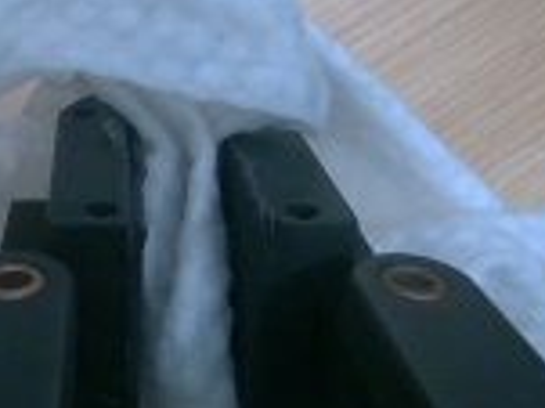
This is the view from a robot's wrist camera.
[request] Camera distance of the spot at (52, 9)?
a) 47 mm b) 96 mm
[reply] b) 96 mm
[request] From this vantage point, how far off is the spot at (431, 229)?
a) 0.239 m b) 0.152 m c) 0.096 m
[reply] c) 0.096 m
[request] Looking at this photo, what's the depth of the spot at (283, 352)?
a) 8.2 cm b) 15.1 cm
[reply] a) 8.2 cm
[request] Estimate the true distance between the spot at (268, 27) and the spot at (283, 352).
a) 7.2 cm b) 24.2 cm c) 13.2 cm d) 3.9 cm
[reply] d) 3.9 cm
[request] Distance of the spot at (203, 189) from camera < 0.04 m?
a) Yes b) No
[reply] b) No
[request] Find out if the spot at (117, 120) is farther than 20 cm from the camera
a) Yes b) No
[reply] b) No
